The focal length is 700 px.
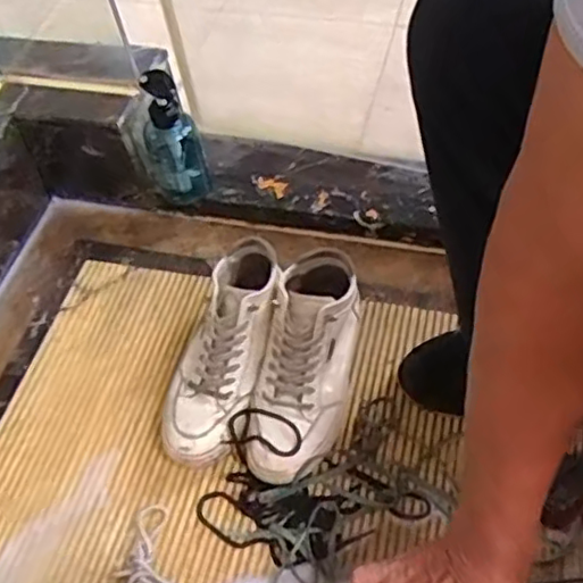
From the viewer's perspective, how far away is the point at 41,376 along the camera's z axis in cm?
81.3

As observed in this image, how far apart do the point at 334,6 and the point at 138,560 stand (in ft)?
3.049

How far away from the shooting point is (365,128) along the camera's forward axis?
1.009 m

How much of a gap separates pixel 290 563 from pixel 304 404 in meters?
0.149

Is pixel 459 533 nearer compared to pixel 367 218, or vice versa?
pixel 459 533

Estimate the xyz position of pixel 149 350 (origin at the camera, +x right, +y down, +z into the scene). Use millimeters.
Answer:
(-165, 69, 826)

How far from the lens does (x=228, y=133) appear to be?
102.3 cm

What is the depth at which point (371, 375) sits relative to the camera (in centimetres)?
77.1

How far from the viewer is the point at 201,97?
41.21 inches

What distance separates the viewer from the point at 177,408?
72.4 cm

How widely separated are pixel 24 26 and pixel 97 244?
1.941ft

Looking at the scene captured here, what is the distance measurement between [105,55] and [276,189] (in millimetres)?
286

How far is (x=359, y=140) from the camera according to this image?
1005 mm

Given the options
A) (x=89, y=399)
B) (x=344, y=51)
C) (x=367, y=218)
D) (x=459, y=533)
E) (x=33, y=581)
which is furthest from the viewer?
(x=344, y=51)

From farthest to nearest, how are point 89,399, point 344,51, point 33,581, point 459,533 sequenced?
point 344,51 > point 89,399 > point 33,581 > point 459,533

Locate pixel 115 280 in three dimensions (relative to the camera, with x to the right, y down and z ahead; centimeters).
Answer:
(-21.9, -1.4, 88.6)

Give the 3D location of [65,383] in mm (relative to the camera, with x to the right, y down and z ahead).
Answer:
(-255, 104, 808)

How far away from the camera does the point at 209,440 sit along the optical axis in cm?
70.8

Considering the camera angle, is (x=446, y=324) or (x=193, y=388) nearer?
(x=193, y=388)

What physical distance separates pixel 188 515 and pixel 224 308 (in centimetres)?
20.8

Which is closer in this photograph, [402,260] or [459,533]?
[459,533]

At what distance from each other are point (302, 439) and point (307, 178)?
1.303 ft

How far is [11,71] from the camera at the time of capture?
91.0 cm
